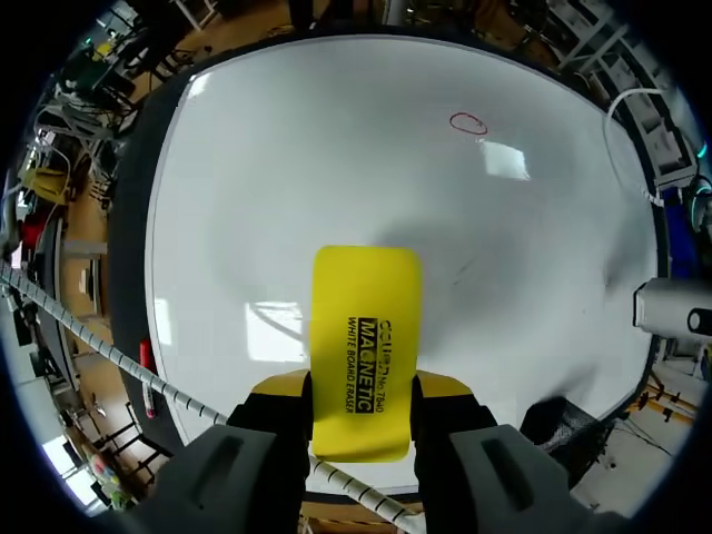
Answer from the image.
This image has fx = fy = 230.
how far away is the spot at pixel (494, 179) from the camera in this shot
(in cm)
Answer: Roughly 18.5 cm.
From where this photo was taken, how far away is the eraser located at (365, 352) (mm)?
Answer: It's roughly 91 mm from the lens.
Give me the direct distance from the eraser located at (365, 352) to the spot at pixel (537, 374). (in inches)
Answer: I get 8.9 in.
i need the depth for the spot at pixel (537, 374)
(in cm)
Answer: The depth is 18.4 cm.
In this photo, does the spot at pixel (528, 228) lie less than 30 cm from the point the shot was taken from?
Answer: yep
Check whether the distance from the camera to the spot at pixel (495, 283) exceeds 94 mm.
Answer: yep
